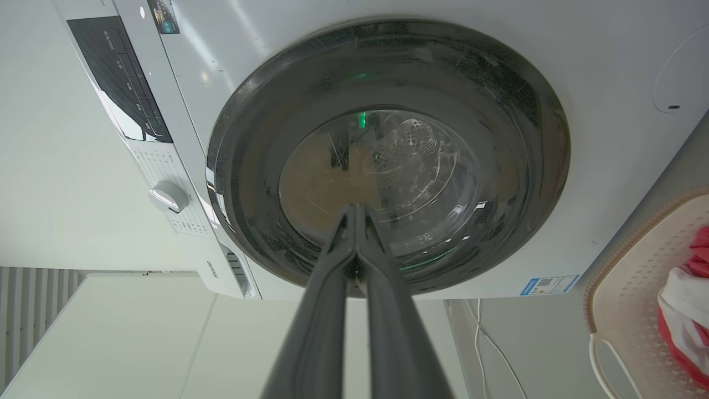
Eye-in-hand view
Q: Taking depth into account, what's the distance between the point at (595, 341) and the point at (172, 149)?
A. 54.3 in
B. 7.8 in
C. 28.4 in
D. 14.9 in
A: C
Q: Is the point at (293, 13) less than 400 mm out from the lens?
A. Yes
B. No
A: A
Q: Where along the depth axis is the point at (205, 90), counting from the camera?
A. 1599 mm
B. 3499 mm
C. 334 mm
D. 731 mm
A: C
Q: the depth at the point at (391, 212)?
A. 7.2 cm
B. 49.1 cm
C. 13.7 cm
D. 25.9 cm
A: B
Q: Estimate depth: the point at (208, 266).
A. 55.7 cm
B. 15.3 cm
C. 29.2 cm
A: A
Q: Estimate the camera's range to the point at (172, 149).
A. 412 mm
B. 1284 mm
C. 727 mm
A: A
